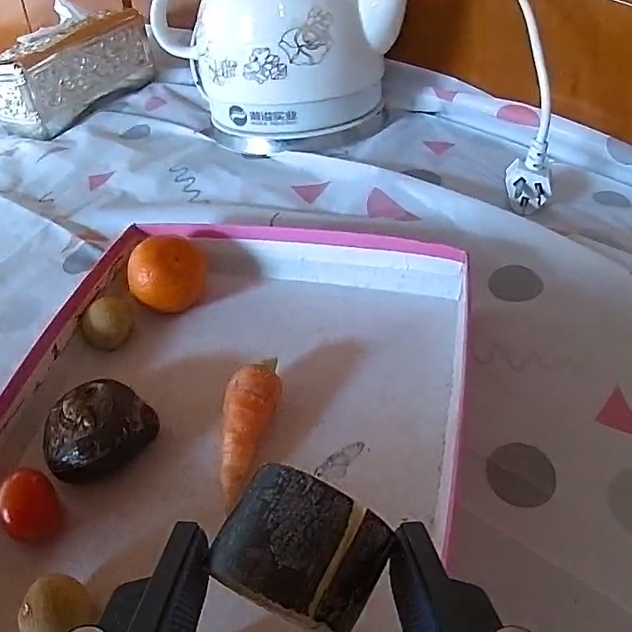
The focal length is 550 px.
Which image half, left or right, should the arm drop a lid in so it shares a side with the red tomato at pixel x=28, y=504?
left
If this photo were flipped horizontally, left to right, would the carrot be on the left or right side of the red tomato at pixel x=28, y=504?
left
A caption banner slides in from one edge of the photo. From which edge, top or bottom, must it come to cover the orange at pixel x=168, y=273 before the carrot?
top
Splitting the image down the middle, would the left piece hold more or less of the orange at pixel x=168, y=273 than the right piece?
more
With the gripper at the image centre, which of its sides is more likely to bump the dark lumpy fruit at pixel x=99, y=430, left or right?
left
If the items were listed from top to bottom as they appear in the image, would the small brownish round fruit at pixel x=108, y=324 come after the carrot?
no
